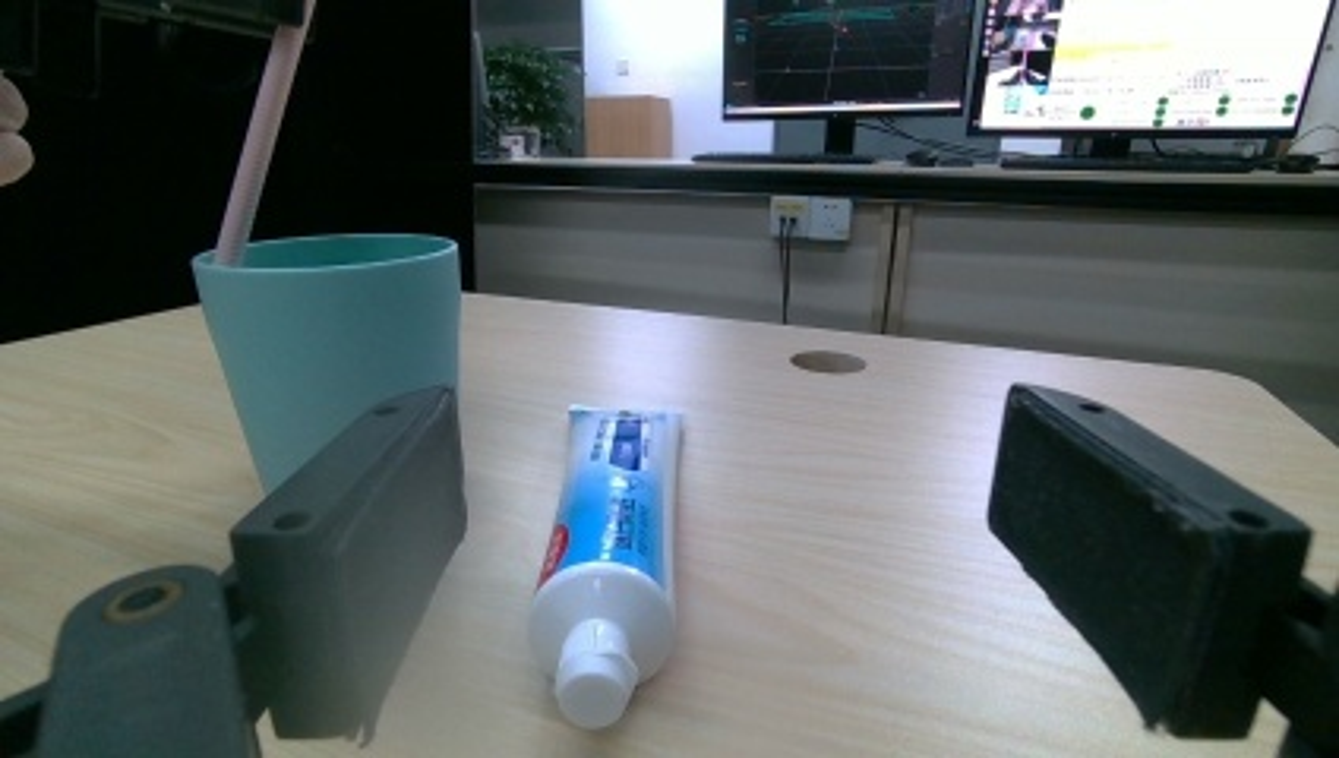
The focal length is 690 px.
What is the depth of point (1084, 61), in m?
1.414
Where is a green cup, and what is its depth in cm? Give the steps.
Pixel: (333, 314)
Edges: (225, 375), (459, 298)
Span in the image = √((459 − 225)² + (375 − 298)²) = 246 px
Actual span ≈ 7.9 cm
Distance from the camera = focal length × actual span / span in the image = 690 × 7.9 / 246 = 22.2 cm
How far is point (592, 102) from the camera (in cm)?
407.1
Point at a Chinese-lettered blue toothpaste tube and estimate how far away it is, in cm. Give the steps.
Pixel: (601, 607)
Edges: (542, 566), (672, 571)
Span in the image = √((672 − 542)² + (571 − 566)²) = 130 px
Actual span ≈ 3.4 cm
Distance from the camera = focal length × actual span / span in the image = 690 × 3.4 / 130 = 18.0 cm
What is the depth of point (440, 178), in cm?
147.6
